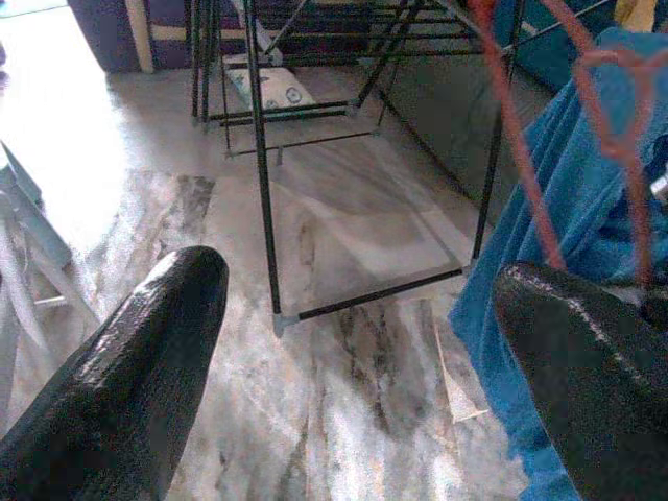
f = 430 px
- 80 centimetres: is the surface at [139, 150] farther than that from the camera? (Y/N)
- Y
